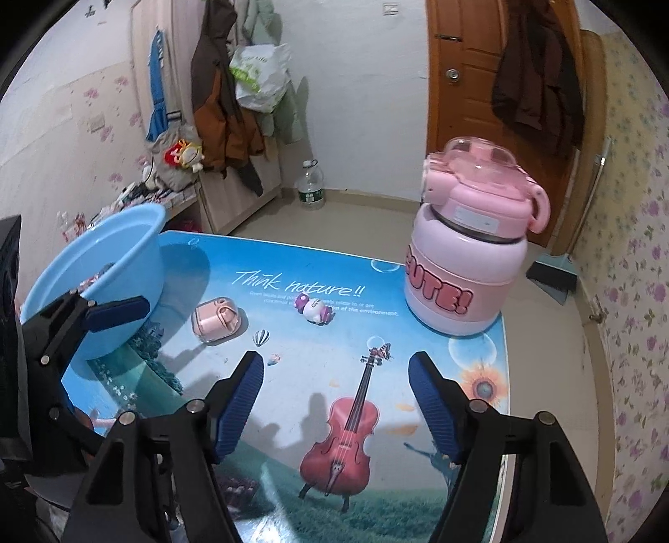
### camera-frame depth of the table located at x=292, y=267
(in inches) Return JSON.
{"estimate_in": 11.9}

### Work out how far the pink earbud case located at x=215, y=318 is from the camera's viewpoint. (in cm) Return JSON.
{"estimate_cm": 21.0}

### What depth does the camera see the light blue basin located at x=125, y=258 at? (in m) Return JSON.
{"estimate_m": 0.167}

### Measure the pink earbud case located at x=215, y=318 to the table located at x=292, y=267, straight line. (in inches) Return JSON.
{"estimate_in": 4.8}

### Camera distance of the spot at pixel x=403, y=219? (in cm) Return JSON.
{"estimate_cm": 145.8}

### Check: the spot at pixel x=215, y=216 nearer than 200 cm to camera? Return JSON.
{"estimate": true}

